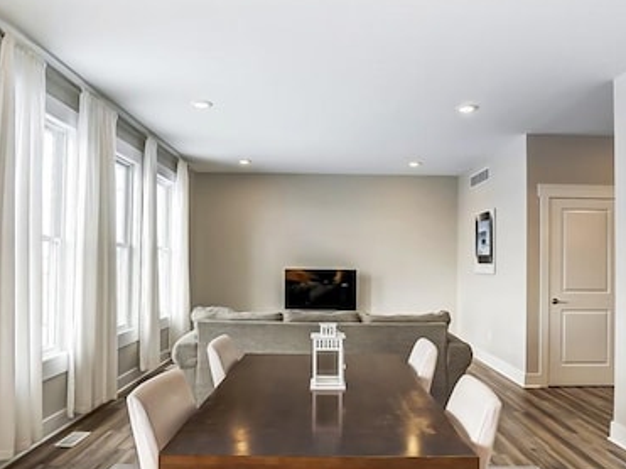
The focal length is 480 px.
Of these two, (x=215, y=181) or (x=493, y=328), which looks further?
(x=215, y=181)

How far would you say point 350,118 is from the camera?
4.64m

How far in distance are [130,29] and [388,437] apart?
265cm

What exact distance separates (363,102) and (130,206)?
269cm

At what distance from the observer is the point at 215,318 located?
4013 mm

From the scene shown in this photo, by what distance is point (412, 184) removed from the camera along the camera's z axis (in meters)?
7.61

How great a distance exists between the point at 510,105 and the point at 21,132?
3.66 meters

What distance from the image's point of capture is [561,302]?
16.1 feet

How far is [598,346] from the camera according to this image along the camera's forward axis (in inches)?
194

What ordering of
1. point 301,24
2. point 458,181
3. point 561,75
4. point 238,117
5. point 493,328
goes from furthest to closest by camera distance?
point 458,181 → point 493,328 → point 238,117 → point 561,75 → point 301,24

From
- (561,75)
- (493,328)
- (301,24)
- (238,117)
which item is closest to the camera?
(301,24)

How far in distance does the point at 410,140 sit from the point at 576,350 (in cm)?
286

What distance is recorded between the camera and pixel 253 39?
2.96 m

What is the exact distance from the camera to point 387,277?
24.8 ft

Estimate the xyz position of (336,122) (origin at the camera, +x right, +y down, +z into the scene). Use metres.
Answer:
(0.24, -1.08, 4.76)

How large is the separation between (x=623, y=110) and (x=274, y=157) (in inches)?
161

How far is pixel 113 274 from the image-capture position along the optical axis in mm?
4251

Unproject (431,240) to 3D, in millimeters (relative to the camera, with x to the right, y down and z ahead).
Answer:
(1866, 104, 7538)

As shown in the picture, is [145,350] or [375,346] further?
[145,350]

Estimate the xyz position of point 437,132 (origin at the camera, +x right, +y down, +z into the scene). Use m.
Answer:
(1.31, -1.06, 5.07)

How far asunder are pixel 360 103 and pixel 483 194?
2997 mm

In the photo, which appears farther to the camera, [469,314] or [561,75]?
[469,314]

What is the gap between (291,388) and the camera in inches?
78.4
